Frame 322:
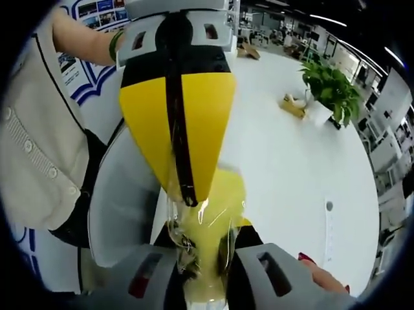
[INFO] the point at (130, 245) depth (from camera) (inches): 11.5
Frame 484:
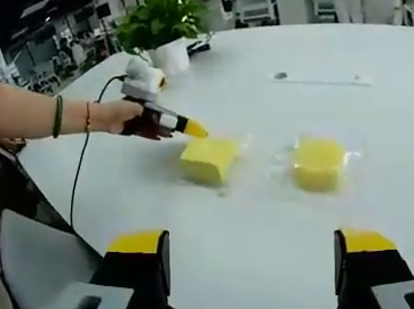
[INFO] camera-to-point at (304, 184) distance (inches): 13.6
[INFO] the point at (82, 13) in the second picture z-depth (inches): 181.4
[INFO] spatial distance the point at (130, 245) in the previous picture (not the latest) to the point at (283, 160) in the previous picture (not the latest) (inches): 22.7
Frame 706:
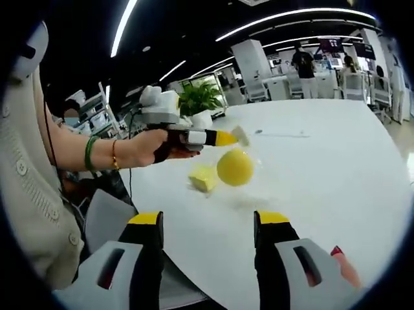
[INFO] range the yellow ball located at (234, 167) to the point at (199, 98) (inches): 27.9
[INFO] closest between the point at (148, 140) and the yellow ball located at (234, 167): point at (148, 140)
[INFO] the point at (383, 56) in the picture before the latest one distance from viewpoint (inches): 21.5
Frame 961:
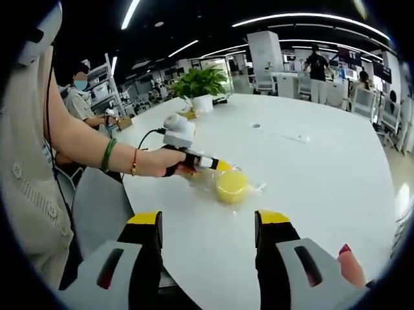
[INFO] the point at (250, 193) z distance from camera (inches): 12.6
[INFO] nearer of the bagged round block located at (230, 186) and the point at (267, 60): bagged round block located at (230, 186)
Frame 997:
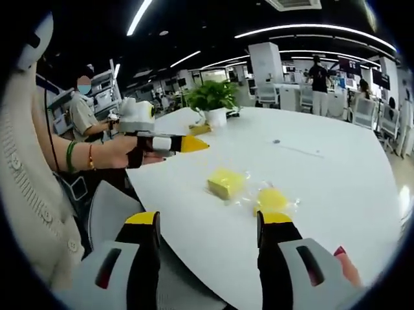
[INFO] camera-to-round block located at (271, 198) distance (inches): 12.0
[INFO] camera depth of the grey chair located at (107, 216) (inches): 9.6
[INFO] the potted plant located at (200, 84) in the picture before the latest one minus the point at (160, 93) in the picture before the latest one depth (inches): -180.7
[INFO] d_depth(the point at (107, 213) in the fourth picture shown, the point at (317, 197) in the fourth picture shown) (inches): 1.8
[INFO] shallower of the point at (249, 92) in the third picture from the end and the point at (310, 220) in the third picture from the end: point at (310, 220) in the third picture from the end
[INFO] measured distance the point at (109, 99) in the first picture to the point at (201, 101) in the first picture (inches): 72.7
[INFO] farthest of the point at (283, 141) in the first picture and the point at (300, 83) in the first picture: point at (300, 83) in the first picture
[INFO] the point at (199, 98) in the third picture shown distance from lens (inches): 33.3
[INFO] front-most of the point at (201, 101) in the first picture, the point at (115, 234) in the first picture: point at (201, 101) in the first picture
